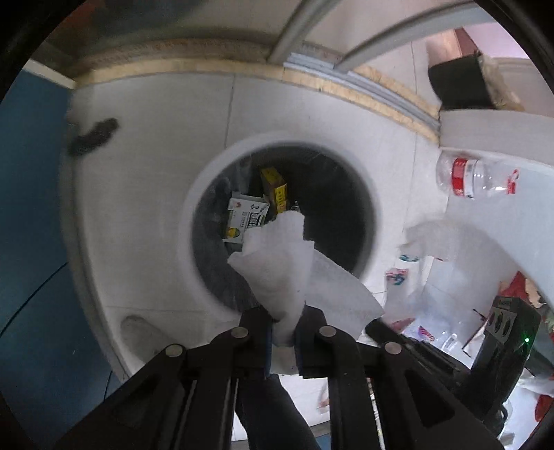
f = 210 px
How far is the point at (117, 301) away from the point at (339, 86) (m)? Roughly is fine. Return JSON.
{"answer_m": 0.85}
As seen in the photo, which lies farther from the camera: the point at (185, 178) or the point at (268, 179)? Return JSON.
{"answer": "point at (185, 178)"}
Point to a white trash bin. Return JSON.
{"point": [208, 180]}
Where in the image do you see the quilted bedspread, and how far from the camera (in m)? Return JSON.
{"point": null, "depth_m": null}
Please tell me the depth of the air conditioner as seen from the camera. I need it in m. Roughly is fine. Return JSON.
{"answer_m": null}
Could you tell me how far apart the yellow box @ (275, 189) and the point at (332, 212) really are (m)? Roughly is fine. Return JSON.
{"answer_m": 0.10}
